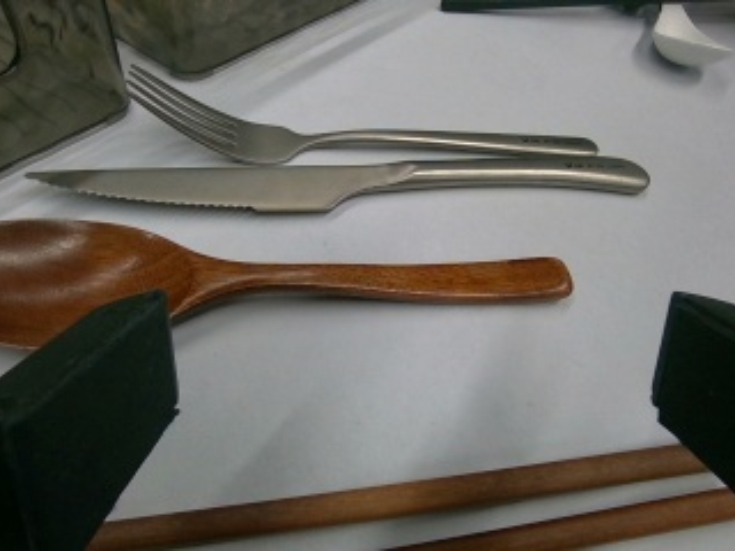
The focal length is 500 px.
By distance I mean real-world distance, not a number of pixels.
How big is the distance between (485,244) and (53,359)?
141mm

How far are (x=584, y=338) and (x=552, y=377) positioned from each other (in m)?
0.021

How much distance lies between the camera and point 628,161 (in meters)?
0.212

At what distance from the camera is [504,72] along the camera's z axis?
0.256 m

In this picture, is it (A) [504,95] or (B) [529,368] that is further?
(A) [504,95]

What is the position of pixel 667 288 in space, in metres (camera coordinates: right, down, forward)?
(0.107, 0.004, 0.176)

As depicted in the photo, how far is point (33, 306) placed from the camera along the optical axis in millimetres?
122

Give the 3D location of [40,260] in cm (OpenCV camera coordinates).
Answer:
(-8.5, -0.4, 12.8)

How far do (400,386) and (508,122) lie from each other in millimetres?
146

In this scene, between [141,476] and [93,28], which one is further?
[93,28]

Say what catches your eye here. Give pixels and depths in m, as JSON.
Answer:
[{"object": "wooden chopsticks", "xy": [400, 497], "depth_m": 0.117}]

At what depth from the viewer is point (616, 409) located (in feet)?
0.468

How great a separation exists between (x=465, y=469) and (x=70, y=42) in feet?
0.575

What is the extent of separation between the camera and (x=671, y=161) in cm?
22.7

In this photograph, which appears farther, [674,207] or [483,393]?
[674,207]

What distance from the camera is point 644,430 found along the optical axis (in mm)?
140

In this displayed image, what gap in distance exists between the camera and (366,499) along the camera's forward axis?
0.379 ft

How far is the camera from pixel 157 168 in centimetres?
16.8
